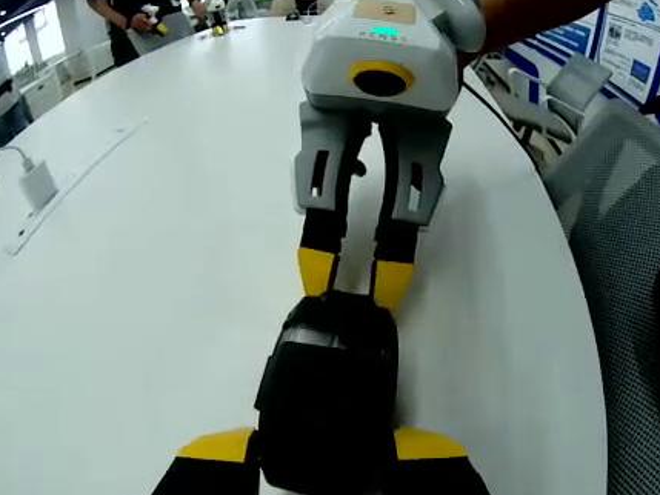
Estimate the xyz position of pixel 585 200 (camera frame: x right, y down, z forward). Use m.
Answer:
(0.315, -0.067, 0.310)

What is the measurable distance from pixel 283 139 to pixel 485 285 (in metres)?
0.278

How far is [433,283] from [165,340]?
195 mm

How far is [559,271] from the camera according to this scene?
24.4cm

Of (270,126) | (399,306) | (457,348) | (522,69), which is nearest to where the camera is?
(457,348)

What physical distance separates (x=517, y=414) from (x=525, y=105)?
189.9 centimetres

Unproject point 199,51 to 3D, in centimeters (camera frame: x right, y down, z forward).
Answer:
(-41.9, -65.0, 86.0)

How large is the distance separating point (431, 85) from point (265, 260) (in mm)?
170

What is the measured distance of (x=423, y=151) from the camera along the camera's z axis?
0.577 feet

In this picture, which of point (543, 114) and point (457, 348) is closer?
point (457, 348)

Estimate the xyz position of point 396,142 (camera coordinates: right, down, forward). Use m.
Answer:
(0.038, -0.061, 0.178)

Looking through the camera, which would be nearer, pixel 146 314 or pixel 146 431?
pixel 146 431

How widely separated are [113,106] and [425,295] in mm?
715

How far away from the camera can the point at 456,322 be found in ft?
0.686

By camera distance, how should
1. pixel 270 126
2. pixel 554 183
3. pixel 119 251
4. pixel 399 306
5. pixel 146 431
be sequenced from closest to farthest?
pixel 146 431 < pixel 399 306 < pixel 119 251 < pixel 554 183 < pixel 270 126

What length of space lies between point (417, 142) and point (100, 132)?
1.799ft

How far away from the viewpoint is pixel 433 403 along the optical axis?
170 millimetres

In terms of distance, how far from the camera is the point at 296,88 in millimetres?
517

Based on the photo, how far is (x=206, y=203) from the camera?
29.0 centimetres

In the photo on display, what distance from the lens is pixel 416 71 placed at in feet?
0.385

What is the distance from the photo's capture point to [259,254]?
0.809ft

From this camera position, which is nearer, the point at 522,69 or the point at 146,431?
the point at 146,431

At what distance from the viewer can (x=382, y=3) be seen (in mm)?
111
